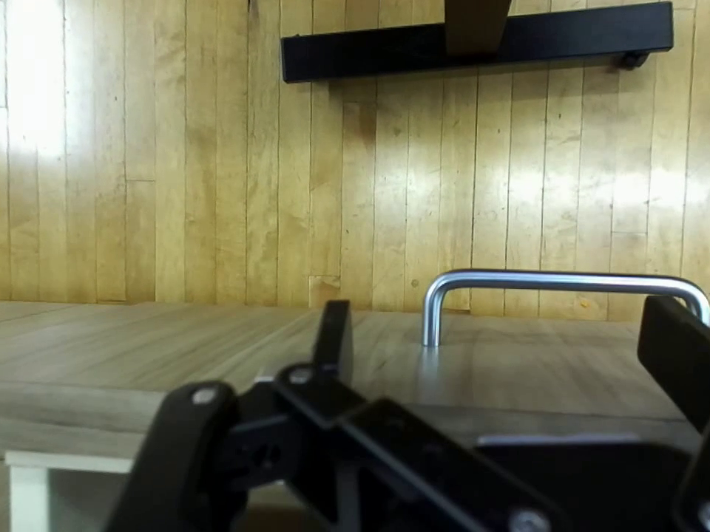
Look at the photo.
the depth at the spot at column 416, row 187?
The depth is 93.9 cm.
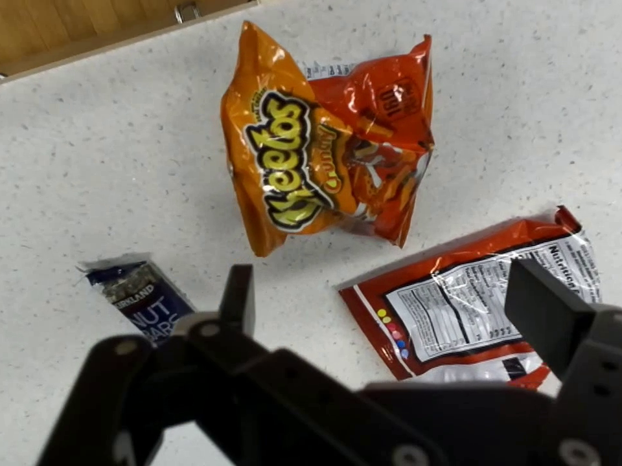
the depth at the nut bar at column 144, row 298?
The depth is 28.5 cm.
